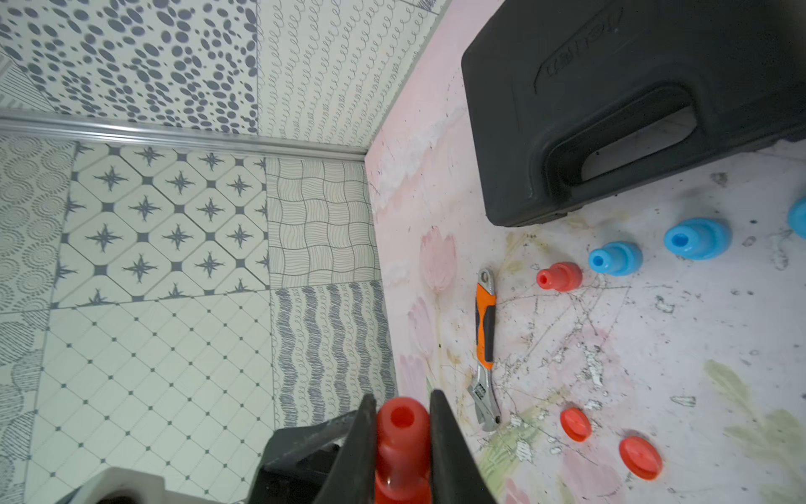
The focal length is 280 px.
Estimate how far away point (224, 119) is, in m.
0.61
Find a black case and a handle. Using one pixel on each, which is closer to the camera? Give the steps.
Black case: at (577, 70), depth ≈ 19.8 cm
Handle: at (485, 300), depth ≈ 36.0 cm
Compare the depths: 19.8 < 36.0
Closer: black case
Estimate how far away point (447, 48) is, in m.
0.43
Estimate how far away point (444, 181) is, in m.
0.45
